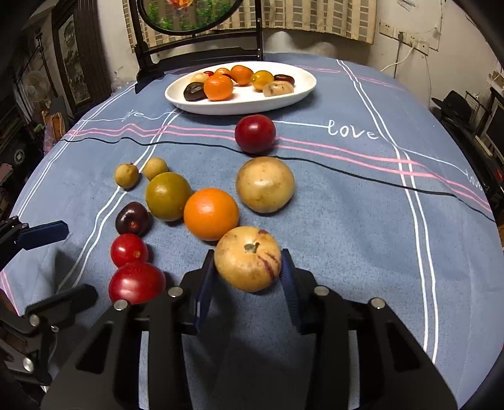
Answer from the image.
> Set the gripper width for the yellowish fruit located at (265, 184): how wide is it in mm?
About 43 mm.
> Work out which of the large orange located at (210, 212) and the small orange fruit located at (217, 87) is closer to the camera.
Looks like the large orange.
